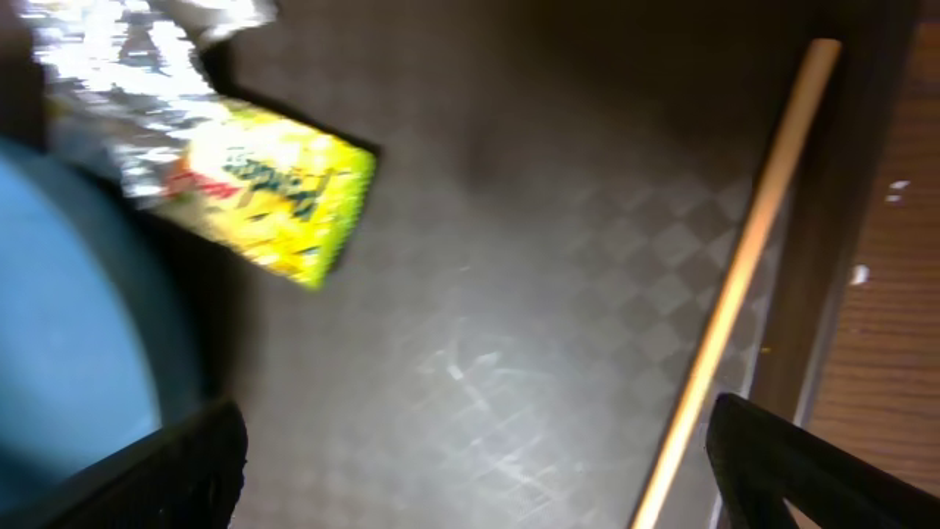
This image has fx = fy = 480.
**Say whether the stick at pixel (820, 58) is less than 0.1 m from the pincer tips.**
No.

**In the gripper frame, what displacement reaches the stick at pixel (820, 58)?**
Right 0.107 m, up 0.068 m and forward 0.085 m.

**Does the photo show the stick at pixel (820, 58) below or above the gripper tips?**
Above.

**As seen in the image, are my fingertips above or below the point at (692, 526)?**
Above.

